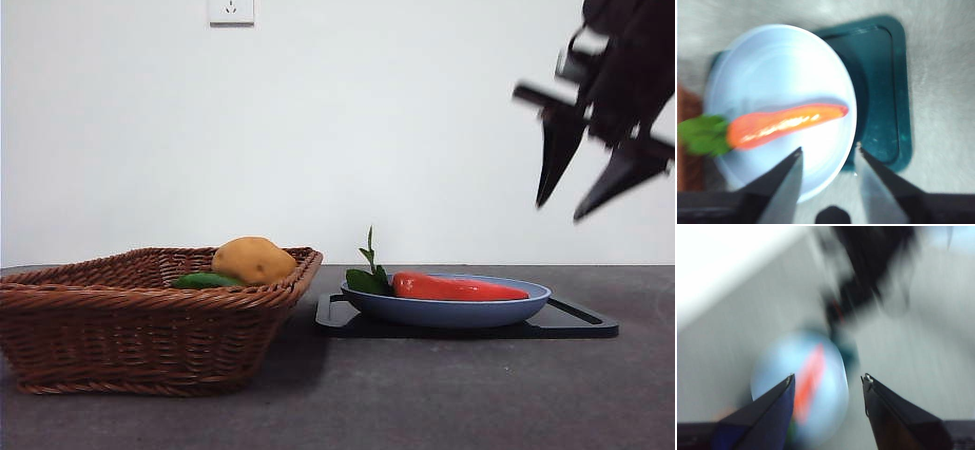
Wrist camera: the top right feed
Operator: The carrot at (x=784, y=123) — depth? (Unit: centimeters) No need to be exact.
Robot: 22
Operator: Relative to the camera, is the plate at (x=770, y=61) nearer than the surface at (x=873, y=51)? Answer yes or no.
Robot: No.
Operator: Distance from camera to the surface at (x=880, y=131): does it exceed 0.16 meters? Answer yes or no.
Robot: Yes.
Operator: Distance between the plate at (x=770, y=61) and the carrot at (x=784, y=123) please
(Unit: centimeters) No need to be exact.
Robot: 8
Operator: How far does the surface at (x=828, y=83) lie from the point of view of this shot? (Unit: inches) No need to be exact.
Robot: 9
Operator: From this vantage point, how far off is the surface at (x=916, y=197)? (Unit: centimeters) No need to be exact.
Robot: 6
